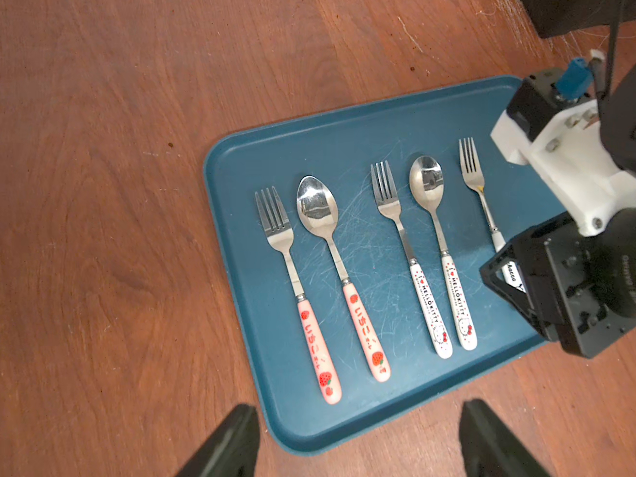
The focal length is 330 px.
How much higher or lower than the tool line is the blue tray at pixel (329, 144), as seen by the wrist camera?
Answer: Aligning the fingers with the blue tray, as seen in the wrist camera, takes a vertical move of 6 mm up.
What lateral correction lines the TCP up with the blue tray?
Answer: Measured sideways from the fingers, the position of the blue tray is 35 mm to the left.
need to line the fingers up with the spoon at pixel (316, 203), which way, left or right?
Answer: To bring the tool in line with the spoon at pixel (316, 203), nudge it left.
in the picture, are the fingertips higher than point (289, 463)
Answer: Yes.
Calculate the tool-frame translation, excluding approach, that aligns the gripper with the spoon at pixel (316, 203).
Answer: The in-plane displacement from the gripper axis to the spoon at pixel (316, 203) amounts to 43 mm to the left and 29 mm down.
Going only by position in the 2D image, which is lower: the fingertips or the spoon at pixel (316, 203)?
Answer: In the 2D image, the fingertips appear lower than the spoon at pixel (316, 203).
